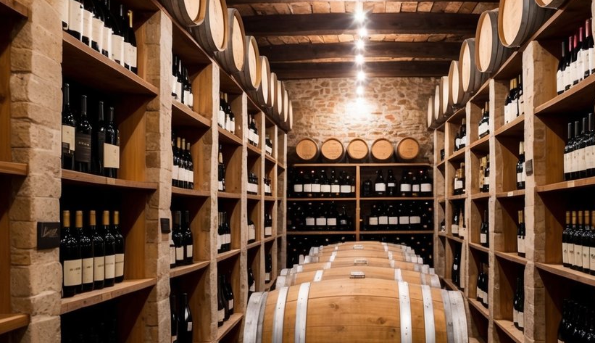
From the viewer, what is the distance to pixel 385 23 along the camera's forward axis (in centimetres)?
606

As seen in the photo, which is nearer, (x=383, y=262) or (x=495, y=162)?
(x=383, y=262)

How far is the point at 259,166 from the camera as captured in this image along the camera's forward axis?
605 cm

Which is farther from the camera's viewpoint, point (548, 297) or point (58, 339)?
point (548, 297)

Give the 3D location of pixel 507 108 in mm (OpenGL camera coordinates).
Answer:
(1825, 546, -4317)

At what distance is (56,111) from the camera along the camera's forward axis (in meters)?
1.94

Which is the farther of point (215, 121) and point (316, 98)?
point (316, 98)

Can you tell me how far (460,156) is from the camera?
6446mm

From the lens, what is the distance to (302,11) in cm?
611

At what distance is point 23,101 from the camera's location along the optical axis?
1.78 meters

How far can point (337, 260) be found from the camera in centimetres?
358

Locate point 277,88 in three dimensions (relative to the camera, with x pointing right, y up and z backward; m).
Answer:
(-0.25, 1.09, -6.66)

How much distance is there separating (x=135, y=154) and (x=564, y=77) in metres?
2.68

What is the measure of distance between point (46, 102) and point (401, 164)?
20.4 ft

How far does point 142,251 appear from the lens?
9.31 ft

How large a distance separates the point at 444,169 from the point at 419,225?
3.23ft

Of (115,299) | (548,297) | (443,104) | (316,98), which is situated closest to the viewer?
(115,299)

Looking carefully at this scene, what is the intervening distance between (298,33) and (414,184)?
3.01 m

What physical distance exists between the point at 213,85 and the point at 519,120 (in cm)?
237

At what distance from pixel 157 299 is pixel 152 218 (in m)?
0.45

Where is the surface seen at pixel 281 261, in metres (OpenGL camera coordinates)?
(-0.23, -1.34, -7.48)

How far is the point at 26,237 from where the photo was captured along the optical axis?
69.6 inches

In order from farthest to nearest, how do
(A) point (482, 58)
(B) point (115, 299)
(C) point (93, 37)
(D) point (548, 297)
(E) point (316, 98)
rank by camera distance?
(E) point (316, 98), (A) point (482, 58), (D) point (548, 297), (B) point (115, 299), (C) point (93, 37)
